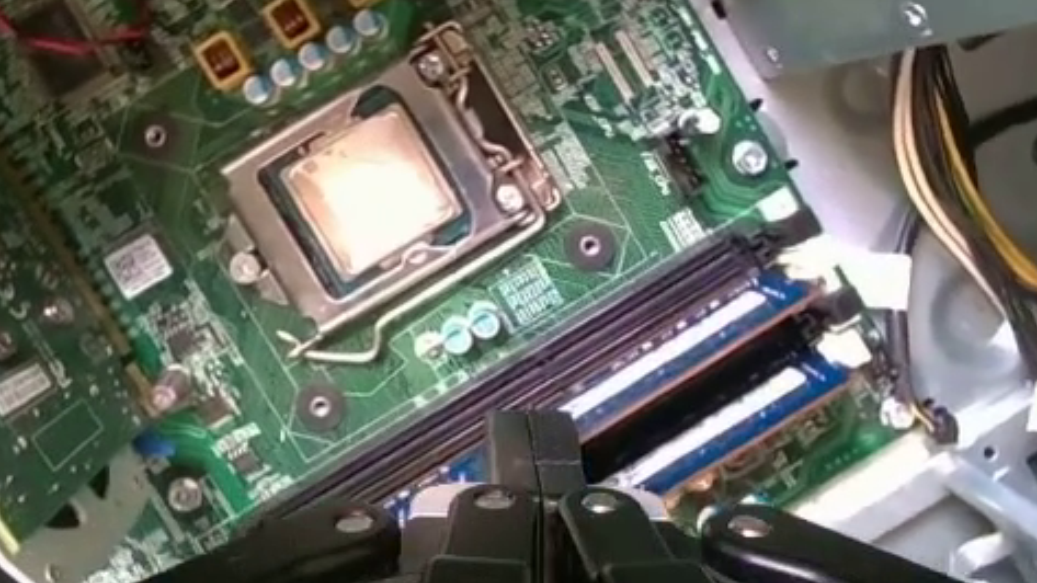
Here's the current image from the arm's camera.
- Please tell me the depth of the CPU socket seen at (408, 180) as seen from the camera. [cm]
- About 20.1 cm
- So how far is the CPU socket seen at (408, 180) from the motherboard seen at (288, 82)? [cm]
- About 3.5 cm
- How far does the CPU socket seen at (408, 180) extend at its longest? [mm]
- About 72 mm
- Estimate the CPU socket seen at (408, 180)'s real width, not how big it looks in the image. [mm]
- About 48 mm
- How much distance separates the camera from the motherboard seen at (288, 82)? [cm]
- About 19.7 cm
